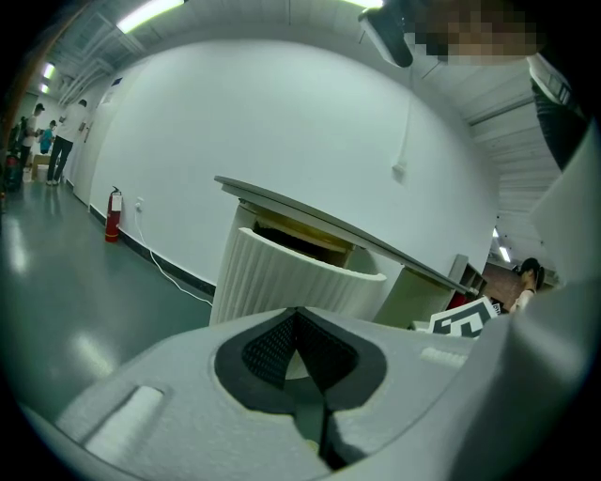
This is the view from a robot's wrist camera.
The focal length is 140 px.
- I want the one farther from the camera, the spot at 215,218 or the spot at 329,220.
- the spot at 215,218
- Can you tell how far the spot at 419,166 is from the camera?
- about 78.6 cm
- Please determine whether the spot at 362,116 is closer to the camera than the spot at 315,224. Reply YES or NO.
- NO
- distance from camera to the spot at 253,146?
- about 72.7 cm
